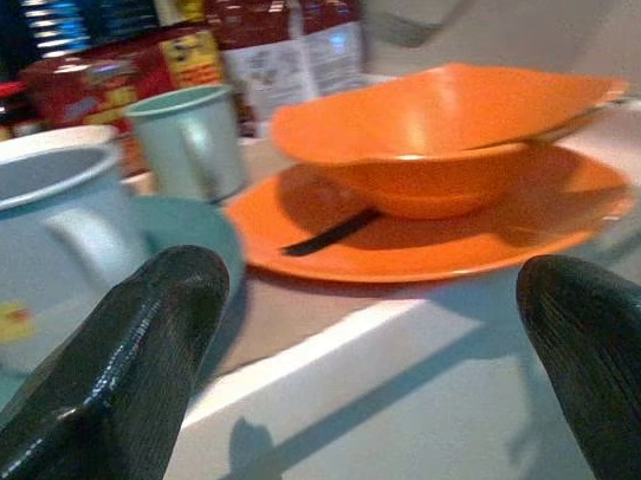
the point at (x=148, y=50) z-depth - 46cm
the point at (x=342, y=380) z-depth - 21cm
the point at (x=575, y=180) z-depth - 27cm
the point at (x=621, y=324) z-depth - 7cm
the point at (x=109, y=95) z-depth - 45cm
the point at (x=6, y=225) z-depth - 18cm
